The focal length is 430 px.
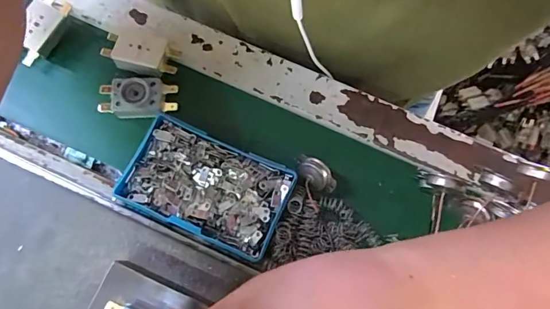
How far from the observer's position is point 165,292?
0.259 m

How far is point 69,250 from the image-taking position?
0.283 meters

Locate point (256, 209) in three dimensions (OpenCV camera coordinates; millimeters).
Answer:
(-13, 40, 309)

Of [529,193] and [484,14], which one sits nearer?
[529,193]

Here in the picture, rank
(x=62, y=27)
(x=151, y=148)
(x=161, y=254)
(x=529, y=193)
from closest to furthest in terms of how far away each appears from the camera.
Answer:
(x=529, y=193) < (x=161, y=254) < (x=151, y=148) < (x=62, y=27)

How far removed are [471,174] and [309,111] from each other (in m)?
0.136

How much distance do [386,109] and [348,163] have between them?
54mm

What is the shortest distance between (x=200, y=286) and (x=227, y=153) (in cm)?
9.7

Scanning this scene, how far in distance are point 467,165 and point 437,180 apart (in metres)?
0.078

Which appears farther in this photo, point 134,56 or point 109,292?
point 134,56

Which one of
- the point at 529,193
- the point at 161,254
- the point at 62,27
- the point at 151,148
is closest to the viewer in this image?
the point at 529,193

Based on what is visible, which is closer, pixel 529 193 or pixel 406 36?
pixel 529 193

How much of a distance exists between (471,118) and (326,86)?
58.7 centimetres

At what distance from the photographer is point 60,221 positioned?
11.14 inches

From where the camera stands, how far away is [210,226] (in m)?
0.309

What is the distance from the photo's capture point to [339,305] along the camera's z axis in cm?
17.9

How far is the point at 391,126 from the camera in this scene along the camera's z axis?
0.344 m

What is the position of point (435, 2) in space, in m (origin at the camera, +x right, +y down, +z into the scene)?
(0.112, -0.106, 0.296)

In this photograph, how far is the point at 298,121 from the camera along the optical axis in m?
0.357

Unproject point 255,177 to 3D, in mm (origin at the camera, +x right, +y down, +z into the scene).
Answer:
(-15, 17, 315)

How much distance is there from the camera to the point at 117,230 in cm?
28.9

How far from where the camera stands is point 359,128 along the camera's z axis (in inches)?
13.49

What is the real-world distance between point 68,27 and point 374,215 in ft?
0.957
